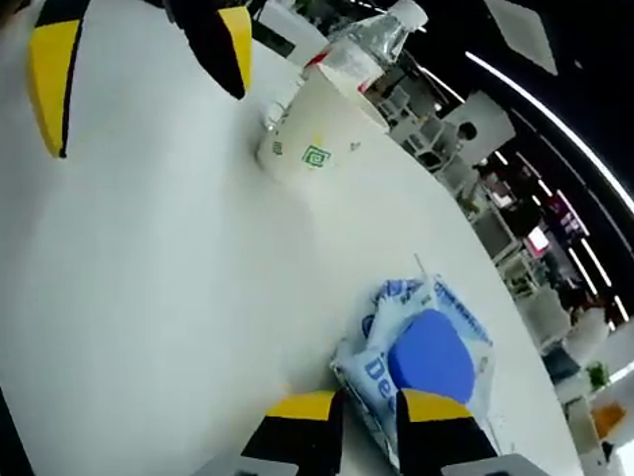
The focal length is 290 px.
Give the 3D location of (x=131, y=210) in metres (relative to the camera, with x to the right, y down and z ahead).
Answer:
(-0.094, -0.016, 0.121)

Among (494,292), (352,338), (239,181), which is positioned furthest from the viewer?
(494,292)

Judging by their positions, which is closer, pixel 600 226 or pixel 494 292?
pixel 494 292

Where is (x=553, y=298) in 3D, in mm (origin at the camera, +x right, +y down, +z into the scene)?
(2164, 523, 1946)

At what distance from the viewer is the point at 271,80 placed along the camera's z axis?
1.218 ft

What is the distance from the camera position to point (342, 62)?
0.208 meters

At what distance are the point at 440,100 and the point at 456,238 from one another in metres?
5.283

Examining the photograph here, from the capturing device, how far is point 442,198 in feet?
2.451

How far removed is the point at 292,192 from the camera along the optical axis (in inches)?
8.98

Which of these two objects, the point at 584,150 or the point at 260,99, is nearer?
the point at 260,99

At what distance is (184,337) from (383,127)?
178 mm

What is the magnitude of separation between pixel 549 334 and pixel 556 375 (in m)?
0.556

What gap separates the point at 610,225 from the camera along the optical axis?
2.838 m

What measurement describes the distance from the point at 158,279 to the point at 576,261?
5473 mm

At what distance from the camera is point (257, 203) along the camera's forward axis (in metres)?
0.192

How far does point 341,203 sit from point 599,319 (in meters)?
3.212

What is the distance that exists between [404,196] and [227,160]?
33.5 cm

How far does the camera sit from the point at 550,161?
370.1 cm

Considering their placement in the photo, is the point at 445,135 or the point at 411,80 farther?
the point at 411,80

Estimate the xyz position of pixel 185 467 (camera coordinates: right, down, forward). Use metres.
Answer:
(-0.052, 0.078, 0.070)

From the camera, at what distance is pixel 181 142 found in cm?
17.4

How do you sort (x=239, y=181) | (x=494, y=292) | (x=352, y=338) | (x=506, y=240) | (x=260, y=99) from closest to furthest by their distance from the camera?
(x=352, y=338) < (x=239, y=181) < (x=260, y=99) < (x=494, y=292) < (x=506, y=240)

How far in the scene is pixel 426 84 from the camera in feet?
14.590
